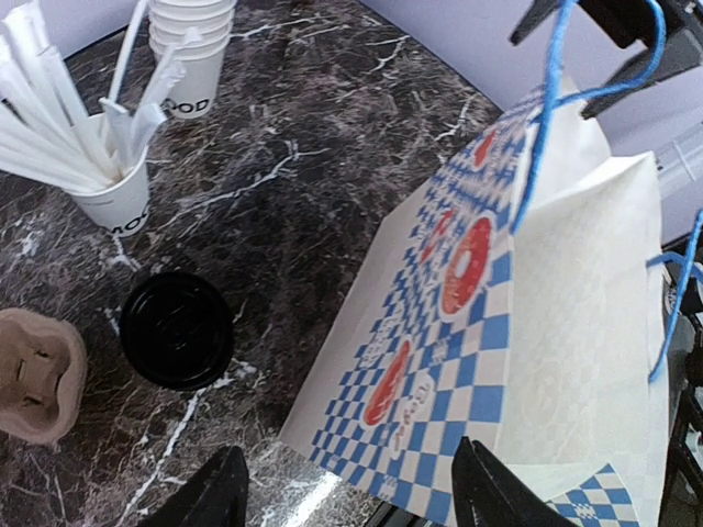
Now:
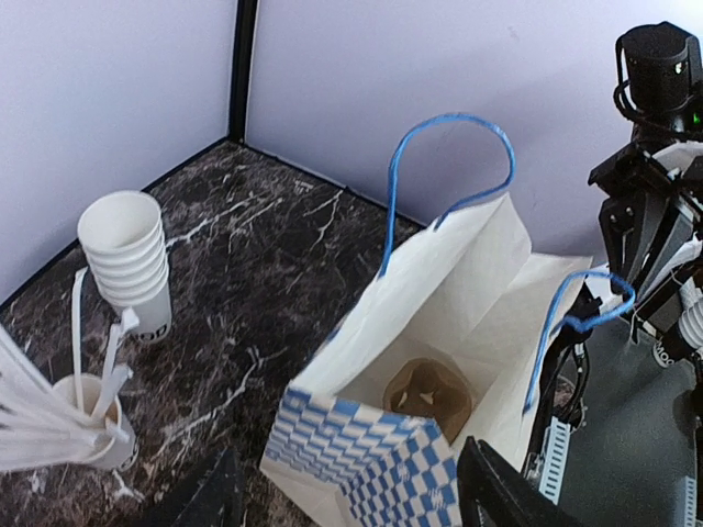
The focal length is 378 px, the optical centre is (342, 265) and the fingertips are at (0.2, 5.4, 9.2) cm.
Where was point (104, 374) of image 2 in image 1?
[139, 109]
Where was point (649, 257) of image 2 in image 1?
out of view
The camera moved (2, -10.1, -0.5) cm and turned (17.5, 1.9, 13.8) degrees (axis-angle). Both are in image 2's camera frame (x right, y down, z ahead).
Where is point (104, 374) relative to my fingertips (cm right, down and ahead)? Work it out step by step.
Same point in image 1: (139, 109)
Lens distortion: too large to triangulate
Depth by eye ≈ 25.8 cm
Right of the camera ≈ -19.4 cm
Down from the camera ≈ 9.0 cm
From the fingertips = (right, down, depth) - fingertips = (-19.4, 9.0, 25.8) - (0.2, 5.4, 9.2) = (-19.6, 3.6, 16.6) cm
If I closed now, would that point be between the fingertips? no
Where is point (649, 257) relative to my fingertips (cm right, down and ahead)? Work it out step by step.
Same point in image 1: out of view, so can't triangulate
Depth by eye ≈ 21.3 cm
Right of the camera ≈ 22.6 cm
Down from the camera ≈ -0.6 cm
From the fingertips = (right, down, depth) - fingertips = (22.6, -0.6, 21.3) - (0.2, 5.4, 9.2) = (22.4, -6.0, 12.1) cm
If I closed now, would that point be between the fingertips? no
